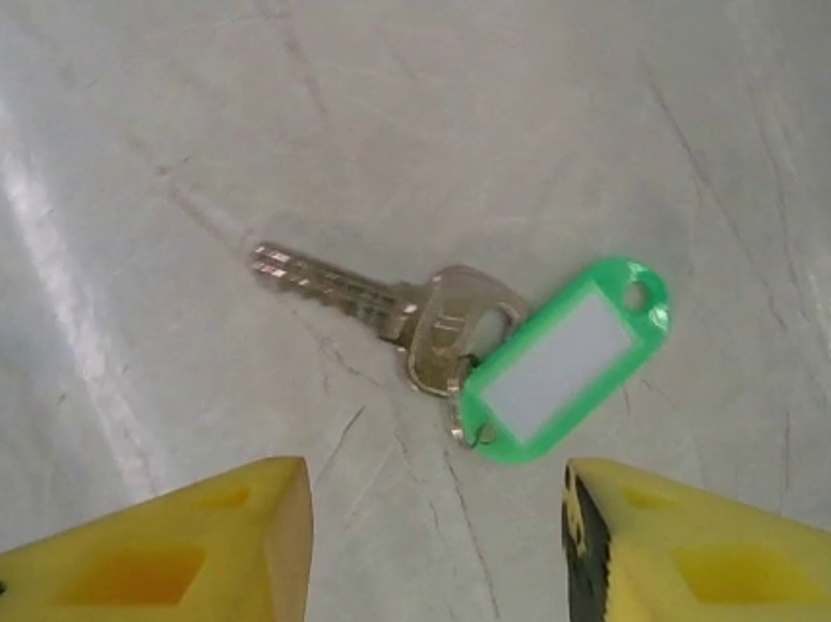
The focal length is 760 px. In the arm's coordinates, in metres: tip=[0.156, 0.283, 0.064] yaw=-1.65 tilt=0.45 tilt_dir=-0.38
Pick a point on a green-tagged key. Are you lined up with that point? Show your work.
Green-tagged key: pixel (438, 320)
Where the gripper would land: (396, 387)
Gap right in the picture ≈ 0.008 m
Gap up in the picture ≈ 0.013 m
Picture right, in the arm's axes = (cos(yaw), sin(yaw)) = (cos(-1.65), sin(-1.65)) = (-0.079, -0.997)
Picture up, in the arm's axes = (-sin(yaw), cos(yaw)) = (0.997, -0.079)
Move = gap right · picture right + gap up · picture up = 0.008 · (-0.079, -0.997) + 0.013 · (0.997, -0.079) = (0.012, -0.009) m
Goal = tip + move = (0.156, 0.283) + (0.012, -0.009) = (0.168, 0.274) m
Distance to move = √(0.012² + (-0.009)²) = 0.015 m
Lined up (within 0.02 m)? 0.015 < 0.02, so yes
